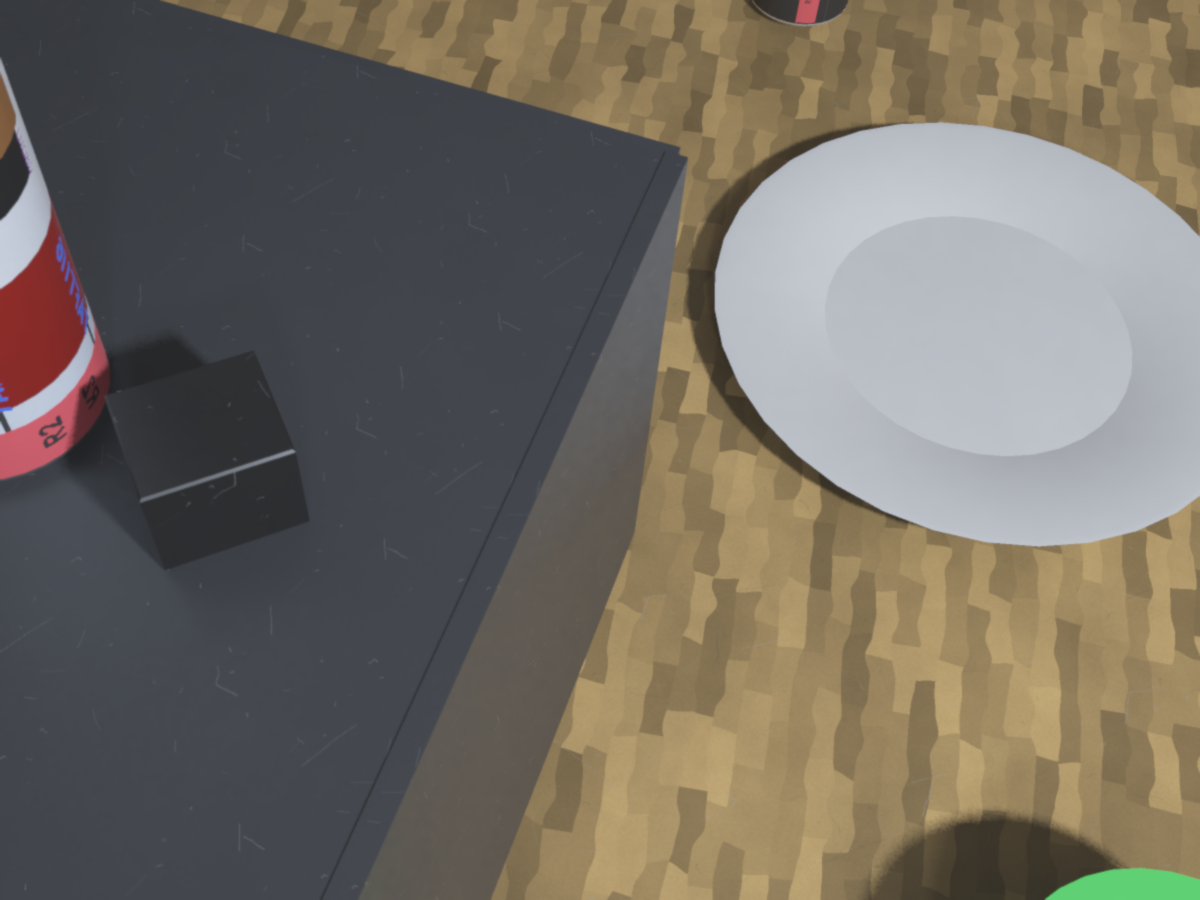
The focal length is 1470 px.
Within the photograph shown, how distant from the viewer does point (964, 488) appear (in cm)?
59.0

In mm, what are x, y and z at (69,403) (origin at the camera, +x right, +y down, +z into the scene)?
(-121, -11, 335)

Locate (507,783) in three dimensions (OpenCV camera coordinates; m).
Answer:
(-0.028, 0.102, 0.450)

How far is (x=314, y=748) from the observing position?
310 millimetres

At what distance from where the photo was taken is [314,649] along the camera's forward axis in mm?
323

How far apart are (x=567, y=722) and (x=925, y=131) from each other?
0.346 meters

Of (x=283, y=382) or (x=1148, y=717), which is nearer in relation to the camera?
(x=283, y=382)

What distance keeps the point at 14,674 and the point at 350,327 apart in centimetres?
11.7

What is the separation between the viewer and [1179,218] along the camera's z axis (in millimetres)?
678

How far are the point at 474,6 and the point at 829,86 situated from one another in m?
0.188

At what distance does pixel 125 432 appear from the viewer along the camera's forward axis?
317mm

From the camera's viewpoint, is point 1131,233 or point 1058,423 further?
point 1131,233

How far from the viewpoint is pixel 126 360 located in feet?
1.197

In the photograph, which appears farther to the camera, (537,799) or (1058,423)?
(1058,423)

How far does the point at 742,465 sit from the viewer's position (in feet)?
1.983

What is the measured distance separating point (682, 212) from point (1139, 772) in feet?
1.034

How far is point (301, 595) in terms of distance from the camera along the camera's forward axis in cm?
33.0
